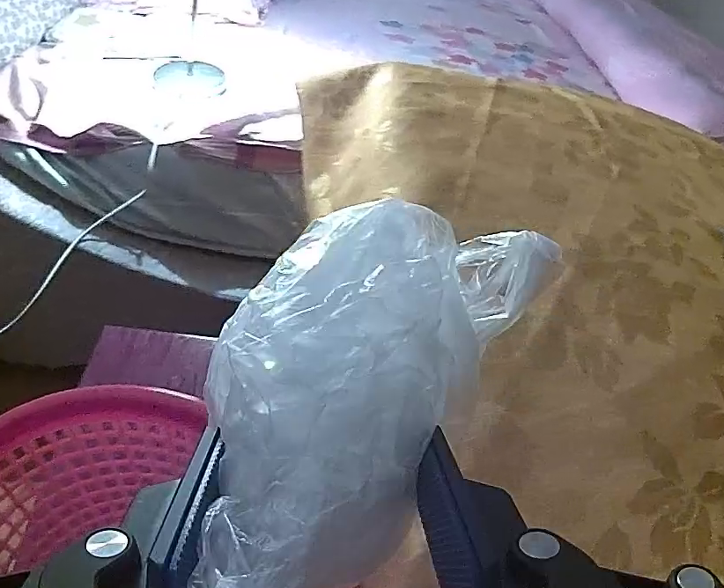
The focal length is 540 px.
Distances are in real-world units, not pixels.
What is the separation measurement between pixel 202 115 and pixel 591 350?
607mm

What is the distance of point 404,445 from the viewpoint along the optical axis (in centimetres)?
10.3

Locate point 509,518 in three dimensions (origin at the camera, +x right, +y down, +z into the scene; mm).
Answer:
(26, 38, 85)

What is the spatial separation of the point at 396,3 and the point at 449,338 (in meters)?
1.32

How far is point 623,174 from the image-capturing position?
36.2 cm

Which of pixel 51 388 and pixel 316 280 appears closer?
pixel 316 280

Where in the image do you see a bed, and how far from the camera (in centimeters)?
(452, 17), 117.1 centimeters

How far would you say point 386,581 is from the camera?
16.1 centimetres

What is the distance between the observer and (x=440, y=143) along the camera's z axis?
1.102ft

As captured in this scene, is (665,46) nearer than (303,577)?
No

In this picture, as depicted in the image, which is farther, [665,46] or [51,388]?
[665,46]

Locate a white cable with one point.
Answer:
(38, 298)

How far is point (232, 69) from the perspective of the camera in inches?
30.77

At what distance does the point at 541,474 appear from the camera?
0.18 meters

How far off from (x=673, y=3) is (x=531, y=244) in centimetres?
423.5

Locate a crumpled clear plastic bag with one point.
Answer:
(346, 342)

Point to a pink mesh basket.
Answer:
(11,457)

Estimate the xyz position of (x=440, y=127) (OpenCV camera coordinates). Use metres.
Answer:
(0.054, -0.113, 0.354)

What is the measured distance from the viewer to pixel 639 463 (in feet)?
0.61

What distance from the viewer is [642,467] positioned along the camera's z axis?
185 mm

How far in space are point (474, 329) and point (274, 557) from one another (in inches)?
2.52
